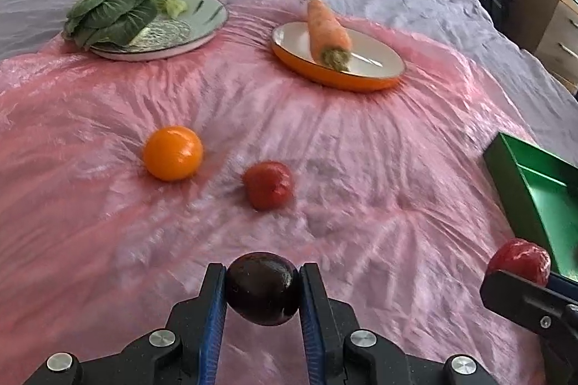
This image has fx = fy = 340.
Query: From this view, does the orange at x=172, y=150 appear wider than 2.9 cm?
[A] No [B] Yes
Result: B
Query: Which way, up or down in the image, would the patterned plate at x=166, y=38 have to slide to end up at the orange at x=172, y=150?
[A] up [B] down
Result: B
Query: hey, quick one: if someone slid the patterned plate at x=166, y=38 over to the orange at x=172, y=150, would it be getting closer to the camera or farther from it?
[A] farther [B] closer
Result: B
